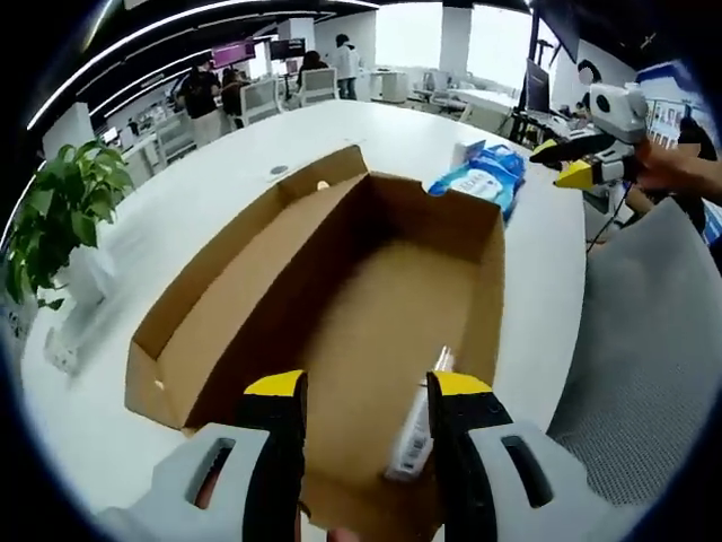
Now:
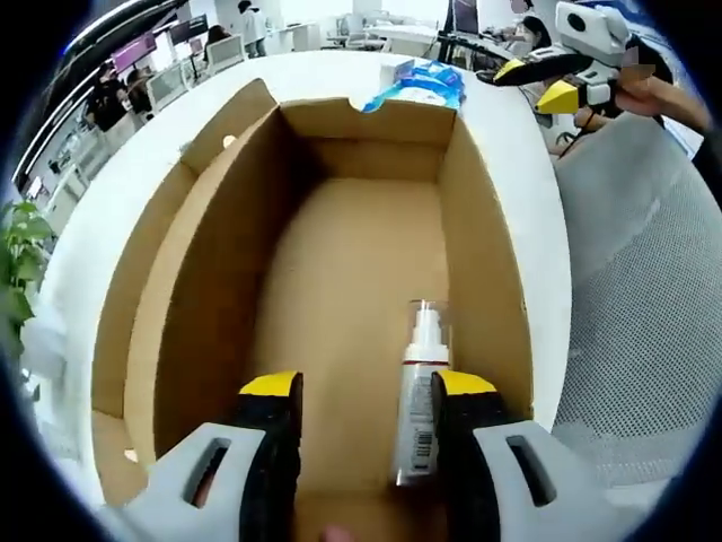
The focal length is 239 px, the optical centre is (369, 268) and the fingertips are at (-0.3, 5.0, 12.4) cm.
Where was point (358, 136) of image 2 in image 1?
[423, 211]
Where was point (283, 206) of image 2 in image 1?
[353, 251]
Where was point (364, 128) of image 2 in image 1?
[429, 206]
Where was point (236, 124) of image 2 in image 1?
[331, 175]
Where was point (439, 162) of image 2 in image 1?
[482, 246]
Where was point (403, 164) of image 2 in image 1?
[453, 242]
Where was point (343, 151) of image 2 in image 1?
[410, 218]
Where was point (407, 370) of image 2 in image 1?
[421, 391]
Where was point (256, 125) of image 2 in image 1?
[349, 185]
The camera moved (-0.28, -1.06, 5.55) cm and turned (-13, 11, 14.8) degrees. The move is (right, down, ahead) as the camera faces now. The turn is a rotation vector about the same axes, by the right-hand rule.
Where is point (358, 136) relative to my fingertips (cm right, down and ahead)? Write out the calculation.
Match in image 1: (423, 211)
Lens distortion: too large to triangulate
Depth by eye ~ 18.4 cm
Right of the camera ~ -1.0 cm
Down from the camera ~ -11.5 cm
From the fingertips = (right, down, depth) - fingertips = (-1.0, -11.5, 18.4) - (-0.3, 5.0, 12.4) = (-0.7, -16.5, 6.0) cm
If I closed now, would that point be between the fingertips? no
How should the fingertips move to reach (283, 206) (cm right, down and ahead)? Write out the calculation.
Match in image 1: (353, 251)
Lens distortion: too large to triangulate
Depth by eye ~ 20.3 cm
Right of the camera ~ -7.9 cm
Down from the camera ~ -5.7 cm
From the fingertips = (right, down, depth) - fingertips = (-7.9, -5.7, 20.3) - (-0.3, 5.0, 12.4) = (-7.6, -10.7, 7.9) cm
If I closed now, would that point be between the fingertips? no
